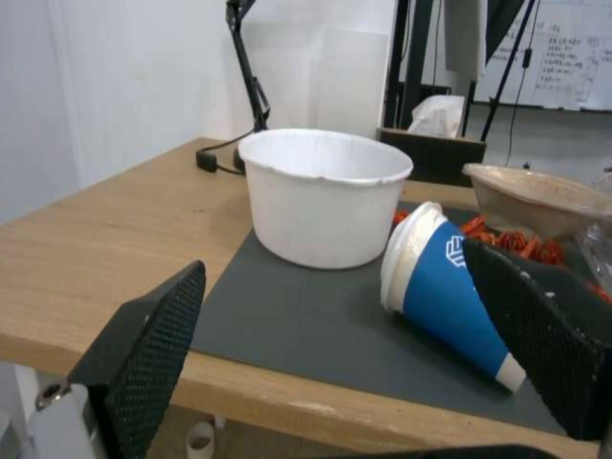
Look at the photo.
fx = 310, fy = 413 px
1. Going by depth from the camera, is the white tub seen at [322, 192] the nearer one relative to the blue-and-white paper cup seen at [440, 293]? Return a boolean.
False
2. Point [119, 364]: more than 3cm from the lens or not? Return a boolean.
True
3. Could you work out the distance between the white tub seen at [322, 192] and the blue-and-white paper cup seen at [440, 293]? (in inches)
It's about 5.3in.
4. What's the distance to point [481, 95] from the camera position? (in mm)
Depth: 2364mm.
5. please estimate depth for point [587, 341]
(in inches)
Approximately 2.7in.
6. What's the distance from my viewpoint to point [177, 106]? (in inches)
Its depth is about 33.9in.
